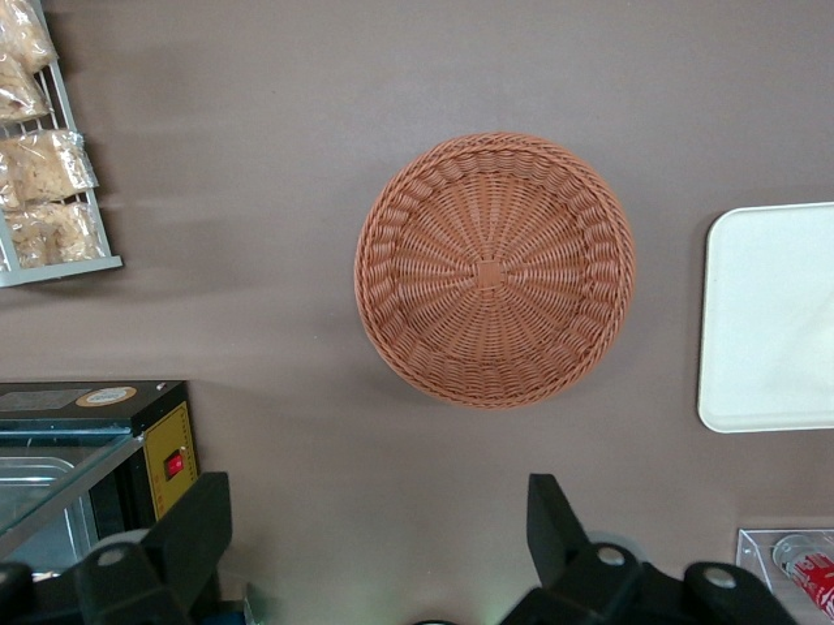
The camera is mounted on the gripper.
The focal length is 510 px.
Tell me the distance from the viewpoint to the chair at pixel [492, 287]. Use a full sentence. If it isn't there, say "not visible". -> not visible
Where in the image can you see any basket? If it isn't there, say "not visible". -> [494, 272]
